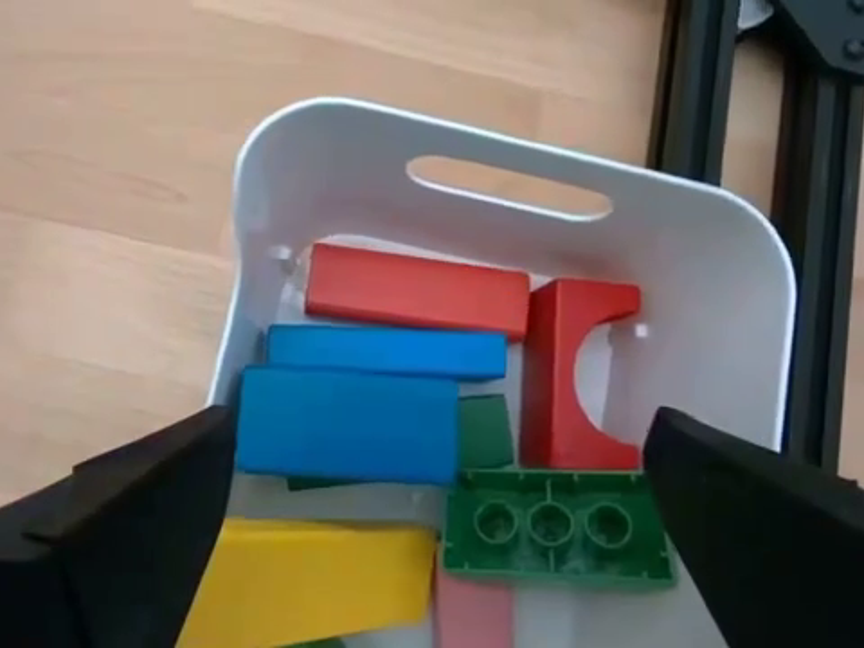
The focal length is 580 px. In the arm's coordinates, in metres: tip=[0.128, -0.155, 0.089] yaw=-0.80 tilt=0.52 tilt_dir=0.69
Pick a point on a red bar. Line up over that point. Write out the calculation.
Red bar: at (371, 287)
Where the gripper would land: (420, 422)
Gap right in the picture ≈ -0.013 m
Gap up in the picture ≈ 0.045 m
Picture right, in the arm's axes = (cos(yaw), sin(yaw)) = (cos(-0.80), sin(-0.80)) = (0.697, -0.717)
Picture up, in the arm's axes = (-sin(yaw), cos(yaw)) = (0.717, 0.697)
Move = gap right × picture right + gap up × picture up = -0.013 × (0.697, -0.717) + 0.045 × (0.717, 0.697) = (0.023, 0.041) m
New position = tip + move = (0.128, -0.155) + (0.023, 0.041) = (0.151, -0.114) m
Length of the move = √(0.023² + 0.041²) = 0.047 m
Lined up already (within 0.02 m)? 0.047 ≥ 0.02, so no
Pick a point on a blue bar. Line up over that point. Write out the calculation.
Blue bar: at (402, 351)
Where the gripper would land: (420, 422)
Gap right in the picture ≈ -0.004 m
Gap up in the picture ≈ 0.022 m
Picture right, in the arm's axes = (cos(yaw), sin(yaw)) = (cos(-0.80), sin(-0.80)) = (0.697, -0.717)
Picture up, in the arm's axes = (-sin(yaw), cos(yaw)) = (0.717, 0.697)
Move = gap right × picture right + gap up × picture up = -0.004 × (0.697, -0.717) + 0.022 × (0.717, 0.697) = (0.013, 0.018) m
New position = tip + move = (0.128, -0.155) + (0.013, 0.018) = (0.141, -0.137) m
Length of the move = √(0.013² + 0.018²) = 0.022 m
Lined up already (within 0.02 m)? 0.022 ≥ 0.02, so no
